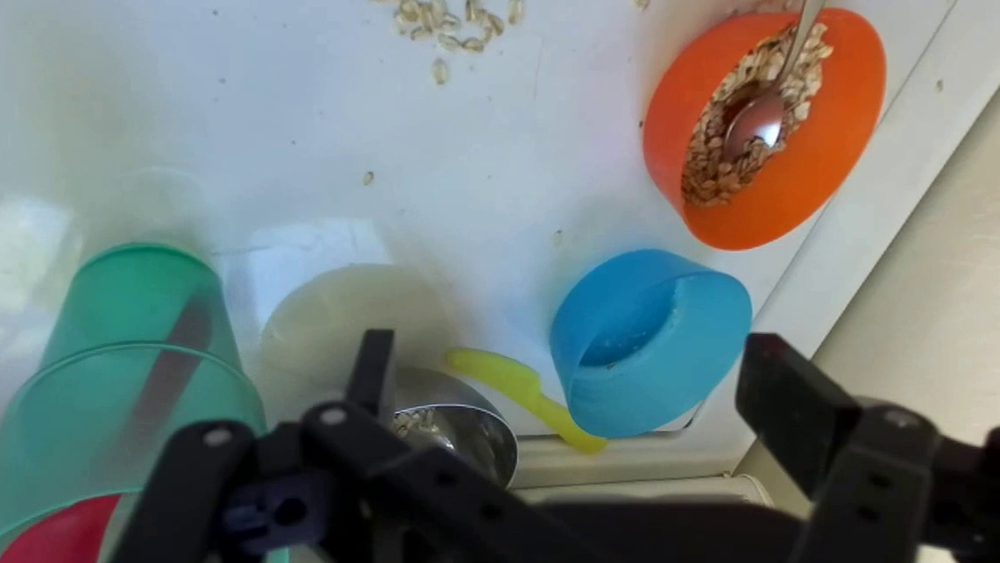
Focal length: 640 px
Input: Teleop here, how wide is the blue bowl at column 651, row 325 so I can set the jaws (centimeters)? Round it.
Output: ~11 cm.
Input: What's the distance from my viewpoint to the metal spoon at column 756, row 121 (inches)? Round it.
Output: ~13 in.
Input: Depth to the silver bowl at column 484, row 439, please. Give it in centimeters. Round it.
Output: ~35 cm.
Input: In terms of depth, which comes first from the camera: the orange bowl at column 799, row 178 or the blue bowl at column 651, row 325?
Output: The orange bowl.
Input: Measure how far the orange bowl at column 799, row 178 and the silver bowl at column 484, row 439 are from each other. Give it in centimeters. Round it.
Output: ~22 cm.
